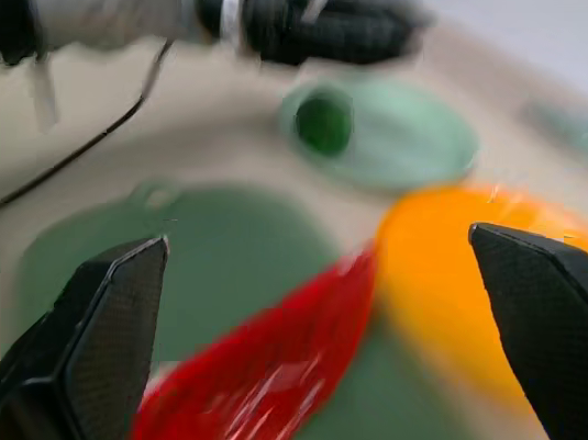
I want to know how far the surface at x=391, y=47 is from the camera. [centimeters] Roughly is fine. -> About 27 cm from the camera.
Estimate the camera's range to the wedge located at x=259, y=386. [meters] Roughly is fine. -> Maybe 0.19 m.
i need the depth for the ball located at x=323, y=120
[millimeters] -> The ball located at x=323, y=120 sits about 400 mm away.
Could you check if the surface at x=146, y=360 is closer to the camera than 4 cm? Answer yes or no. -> no
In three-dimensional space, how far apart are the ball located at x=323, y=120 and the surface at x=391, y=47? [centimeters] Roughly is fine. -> It comes to 13 cm.
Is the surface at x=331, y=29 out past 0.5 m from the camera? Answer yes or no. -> no
